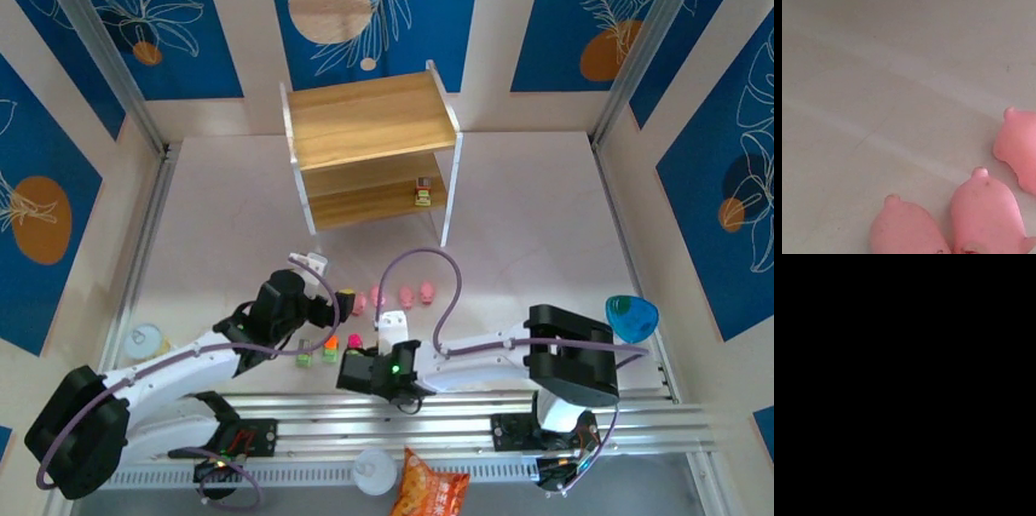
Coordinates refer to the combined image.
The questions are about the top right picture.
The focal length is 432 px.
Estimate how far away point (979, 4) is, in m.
0.27
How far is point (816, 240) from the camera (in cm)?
18.9
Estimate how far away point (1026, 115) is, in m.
0.20
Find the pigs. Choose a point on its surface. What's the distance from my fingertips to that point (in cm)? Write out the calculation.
Where the fingertips would meet: at (904, 238), depth: about 9.4 cm
Pigs: at (984, 232), depth: about 17.2 cm
Forward = object depth - fingertip depth = 17.2 - 9.4 = 7.8 cm
Right of the fingertips: about 3.4 cm
Down from the fingertips: about 2.7 cm
Straight-line distance = sqrt(forward^2 + right^2 + down^2) = sqrt(7.8^2 + 3.4^2 + 2.7^2) = 8.9 cm
